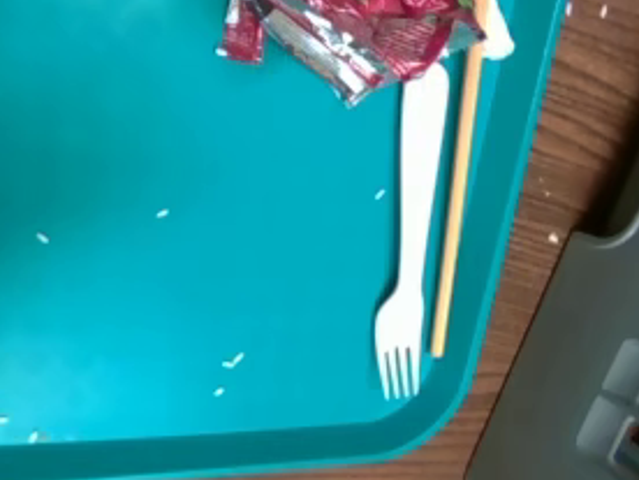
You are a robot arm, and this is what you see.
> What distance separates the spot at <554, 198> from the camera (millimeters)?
395 millimeters.
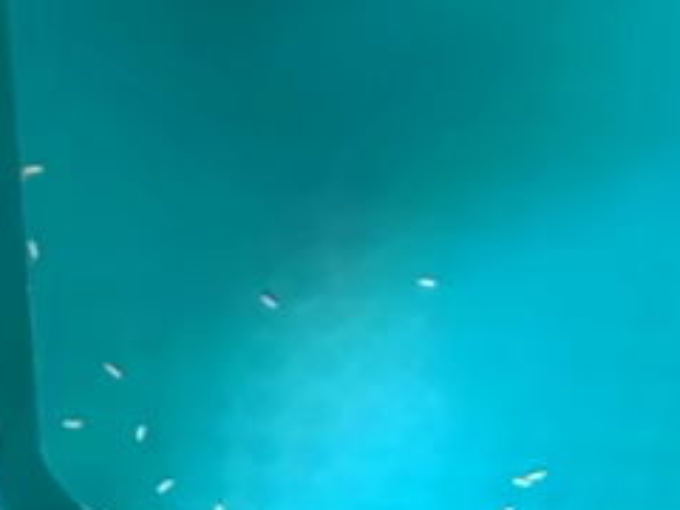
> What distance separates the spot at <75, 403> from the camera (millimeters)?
310 millimeters.
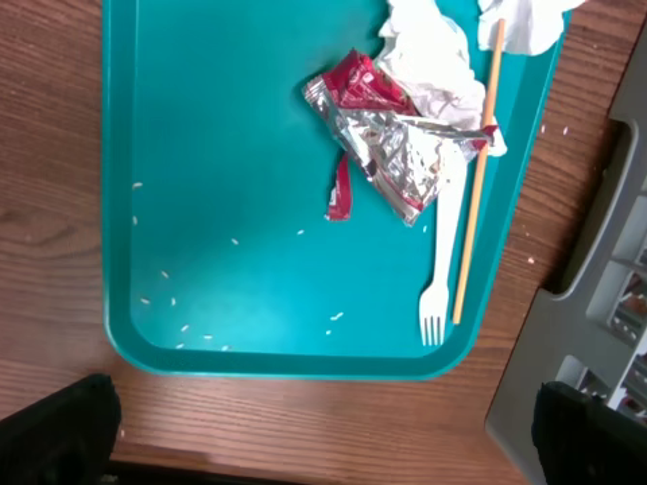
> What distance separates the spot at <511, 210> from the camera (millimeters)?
346 millimeters.
